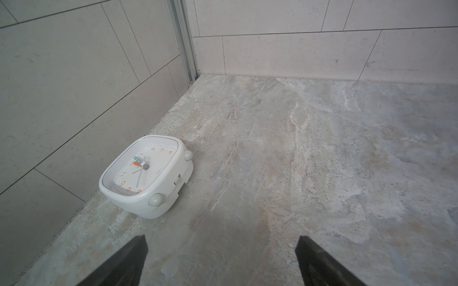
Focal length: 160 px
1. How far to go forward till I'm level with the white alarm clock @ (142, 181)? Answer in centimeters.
8.5
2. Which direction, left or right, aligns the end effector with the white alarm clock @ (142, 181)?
left
